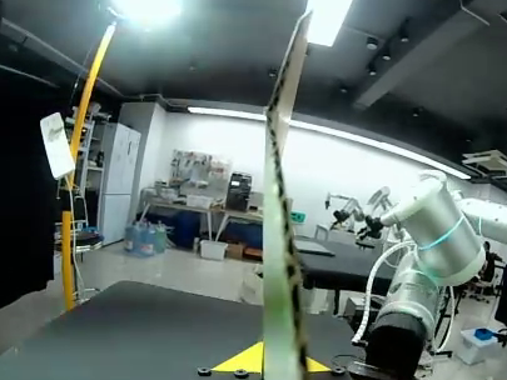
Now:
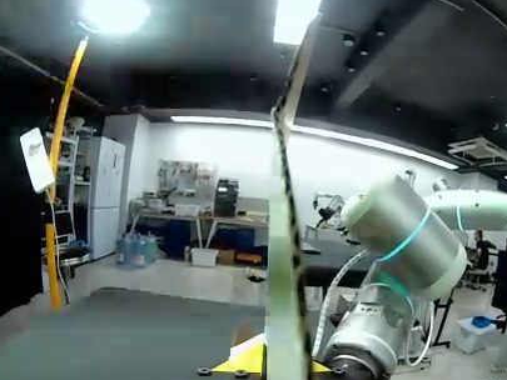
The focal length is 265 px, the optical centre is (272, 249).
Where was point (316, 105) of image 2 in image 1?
[334, 106]
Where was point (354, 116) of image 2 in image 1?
[372, 120]
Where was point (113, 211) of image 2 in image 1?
[124, 199]
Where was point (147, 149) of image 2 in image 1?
[161, 138]
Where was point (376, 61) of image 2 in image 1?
[397, 67]
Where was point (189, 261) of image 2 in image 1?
[198, 253]
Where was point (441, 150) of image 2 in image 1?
[455, 160]
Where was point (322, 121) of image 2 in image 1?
[340, 122]
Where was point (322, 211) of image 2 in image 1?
[337, 213]
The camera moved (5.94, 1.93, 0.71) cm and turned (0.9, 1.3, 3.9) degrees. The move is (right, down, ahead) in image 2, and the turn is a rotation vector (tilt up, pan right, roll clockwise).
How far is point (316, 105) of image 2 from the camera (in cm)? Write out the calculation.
Same point in image 1: (334, 106)
Lens distortion: too large to triangulate
Depth by eye ~ 433.0 cm
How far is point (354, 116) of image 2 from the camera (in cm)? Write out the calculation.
Same point in image 1: (372, 120)
Lens distortion: too large to triangulate
Depth by eye ~ 439.9 cm
